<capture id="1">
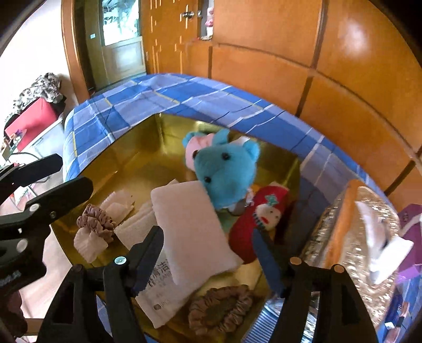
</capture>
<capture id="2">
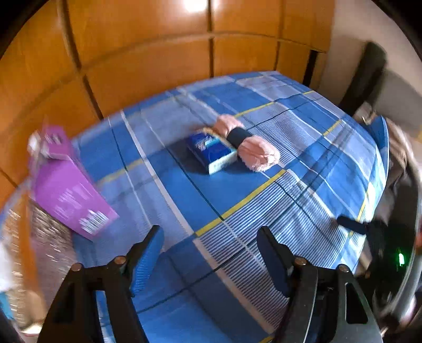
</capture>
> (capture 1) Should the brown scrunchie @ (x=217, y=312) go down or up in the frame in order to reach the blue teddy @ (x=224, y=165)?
Up
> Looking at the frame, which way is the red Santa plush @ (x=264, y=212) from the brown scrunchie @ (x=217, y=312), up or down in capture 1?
Up
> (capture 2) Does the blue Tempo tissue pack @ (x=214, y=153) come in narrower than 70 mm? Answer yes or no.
Yes
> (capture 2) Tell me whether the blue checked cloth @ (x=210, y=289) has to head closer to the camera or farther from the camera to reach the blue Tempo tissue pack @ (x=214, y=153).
Farther
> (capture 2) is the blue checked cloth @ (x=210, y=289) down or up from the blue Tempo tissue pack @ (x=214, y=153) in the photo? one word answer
Down
